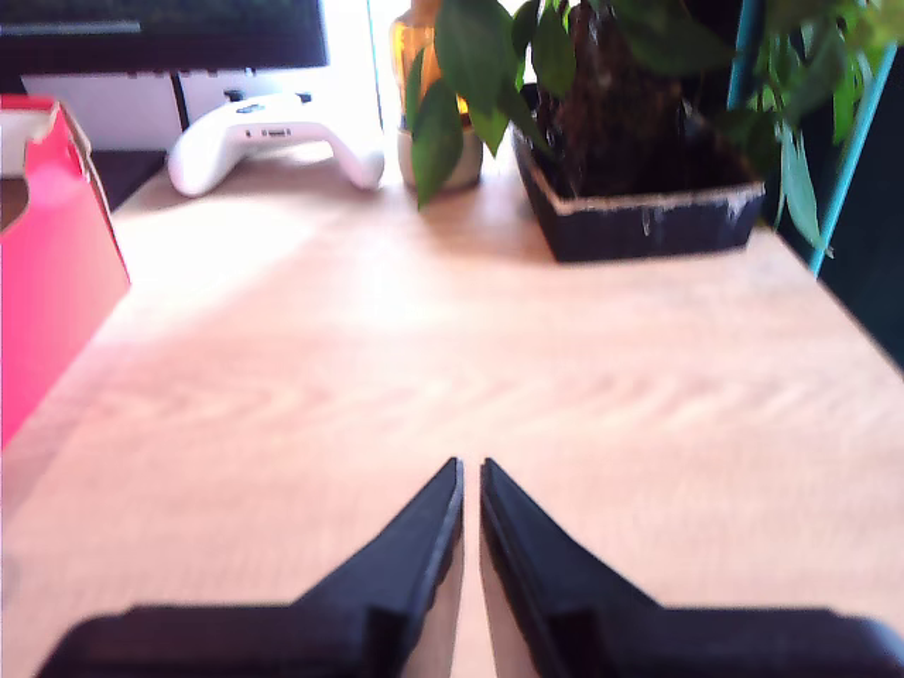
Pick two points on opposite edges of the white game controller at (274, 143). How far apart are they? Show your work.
Actual span: about 13.6 cm
Opposite edges: (172, 148), (361, 139)
Span in the image = sqrt((361 - 172)^2 + (148 - 139)^2) = 189 px
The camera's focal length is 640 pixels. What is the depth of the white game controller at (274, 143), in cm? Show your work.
Depth = focal length * actual span / span in the image = 640 * 13.6 / 189 = 46.1 cm
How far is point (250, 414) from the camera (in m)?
0.29
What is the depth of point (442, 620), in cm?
10.0
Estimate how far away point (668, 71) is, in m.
0.34
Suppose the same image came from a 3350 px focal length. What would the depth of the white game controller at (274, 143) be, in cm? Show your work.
Depth = focal length * actual span / span in the image = 3350 * 13.6 / 189 = 241.1 cm
